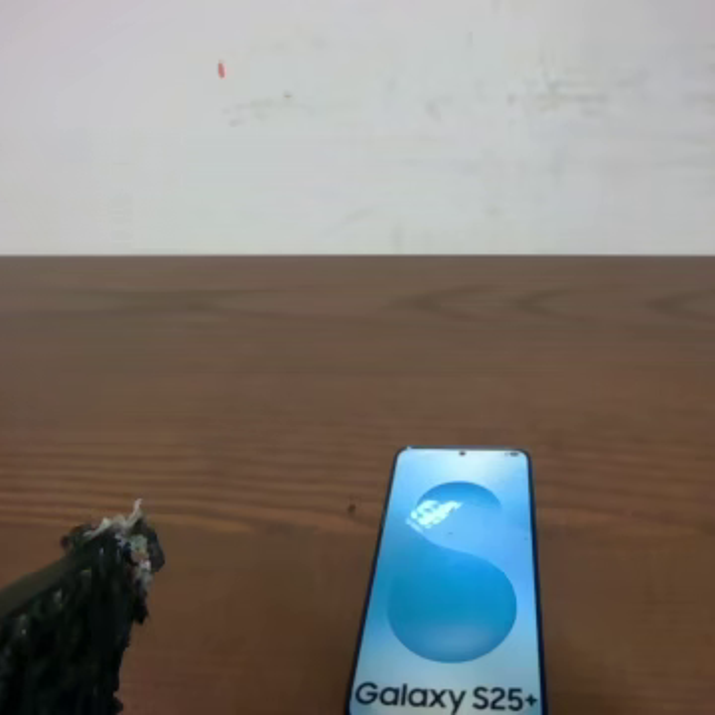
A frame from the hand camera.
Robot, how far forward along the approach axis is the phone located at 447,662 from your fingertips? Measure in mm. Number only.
105

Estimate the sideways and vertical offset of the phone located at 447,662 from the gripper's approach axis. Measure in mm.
right by 2, down by 148

